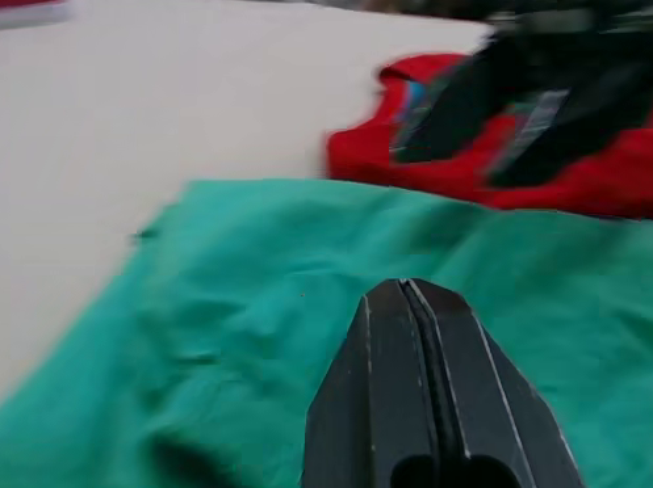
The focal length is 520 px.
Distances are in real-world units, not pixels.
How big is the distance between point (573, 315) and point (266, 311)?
0.353 feet

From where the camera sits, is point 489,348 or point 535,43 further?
point 535,43

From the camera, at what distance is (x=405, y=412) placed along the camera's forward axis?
6.1 centimetres

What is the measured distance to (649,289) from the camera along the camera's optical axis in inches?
7.36

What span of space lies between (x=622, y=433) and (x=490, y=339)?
0.358 ft

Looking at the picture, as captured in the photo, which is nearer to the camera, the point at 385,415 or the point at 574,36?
the point at 385,415

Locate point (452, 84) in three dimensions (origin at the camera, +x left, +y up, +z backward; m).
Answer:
(-0.048, 0.061, -0.197)

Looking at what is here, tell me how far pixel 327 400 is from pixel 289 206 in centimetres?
14.4

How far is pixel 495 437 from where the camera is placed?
0.194 feet

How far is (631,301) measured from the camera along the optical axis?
0.596 feet

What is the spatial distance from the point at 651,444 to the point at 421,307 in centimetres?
11.6

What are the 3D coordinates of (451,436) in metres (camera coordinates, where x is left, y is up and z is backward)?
(-0.015, -0.023, -0.060)

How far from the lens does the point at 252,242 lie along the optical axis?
190mm

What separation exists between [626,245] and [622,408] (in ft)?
0.262

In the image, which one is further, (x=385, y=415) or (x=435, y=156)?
(x=435, y=156)

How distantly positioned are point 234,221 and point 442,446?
14.8cm

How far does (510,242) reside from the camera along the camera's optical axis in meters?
0.200

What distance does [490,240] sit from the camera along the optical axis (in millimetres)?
201

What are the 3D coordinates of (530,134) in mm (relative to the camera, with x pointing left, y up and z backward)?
(-64, 35, -161)

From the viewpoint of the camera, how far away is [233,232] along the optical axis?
18.9cm

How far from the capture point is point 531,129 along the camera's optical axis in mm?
163
